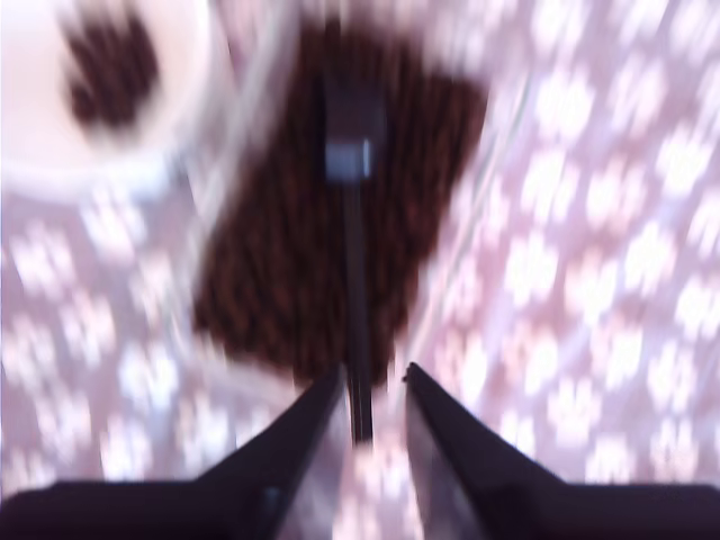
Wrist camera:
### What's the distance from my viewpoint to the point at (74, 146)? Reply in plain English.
Around 23.4 cm.

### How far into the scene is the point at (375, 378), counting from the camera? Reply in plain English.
It's about 25.5 cm away.

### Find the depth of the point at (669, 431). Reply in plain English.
31.5 cm from the camera.

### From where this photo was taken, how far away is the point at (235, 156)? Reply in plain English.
That's 28.3 cm.

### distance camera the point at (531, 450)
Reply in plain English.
31.2 cm from the camera.

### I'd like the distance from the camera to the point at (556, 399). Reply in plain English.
About 30.9 cm from the camera.

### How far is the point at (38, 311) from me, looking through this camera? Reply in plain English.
About 29.0 cm from the camera.

